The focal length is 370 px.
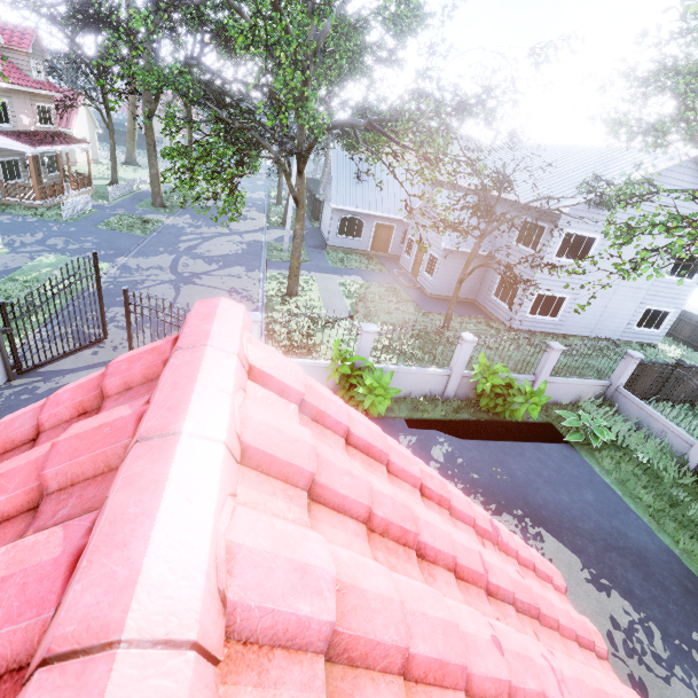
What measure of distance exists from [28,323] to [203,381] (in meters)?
14.5

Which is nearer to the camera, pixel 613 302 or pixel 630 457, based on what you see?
pixel 630 457

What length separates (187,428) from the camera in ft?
3.90

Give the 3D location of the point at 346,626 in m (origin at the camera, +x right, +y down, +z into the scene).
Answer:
(-0.01, 0.85, 1.13)

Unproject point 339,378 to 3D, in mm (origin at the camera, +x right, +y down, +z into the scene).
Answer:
(-296, 921, 11403)

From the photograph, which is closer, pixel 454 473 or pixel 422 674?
pixel 422 674

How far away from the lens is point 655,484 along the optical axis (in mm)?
10927

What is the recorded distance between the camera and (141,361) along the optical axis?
179 centimetres

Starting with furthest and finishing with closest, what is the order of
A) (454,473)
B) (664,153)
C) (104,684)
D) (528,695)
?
(664,153) → (454,473) → (528,695) → (104,684)

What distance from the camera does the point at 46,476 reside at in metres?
1.29

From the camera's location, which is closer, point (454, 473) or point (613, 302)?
point (454, 473)

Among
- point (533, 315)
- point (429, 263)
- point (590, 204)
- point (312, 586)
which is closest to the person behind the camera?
point (312, 586)

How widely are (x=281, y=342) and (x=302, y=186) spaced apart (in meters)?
6.83

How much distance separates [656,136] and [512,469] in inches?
415

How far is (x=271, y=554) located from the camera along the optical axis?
3.51 ft

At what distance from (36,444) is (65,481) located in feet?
2.13

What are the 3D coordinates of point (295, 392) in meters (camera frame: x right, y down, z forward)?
(-0.29, 0.23, 1.98)

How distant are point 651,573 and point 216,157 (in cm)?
1701

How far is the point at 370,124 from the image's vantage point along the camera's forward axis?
35.2 ft

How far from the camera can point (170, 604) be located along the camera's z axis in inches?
30.4

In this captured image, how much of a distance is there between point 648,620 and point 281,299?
51.8 ft

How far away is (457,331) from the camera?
57.8ft

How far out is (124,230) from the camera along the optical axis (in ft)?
72.1
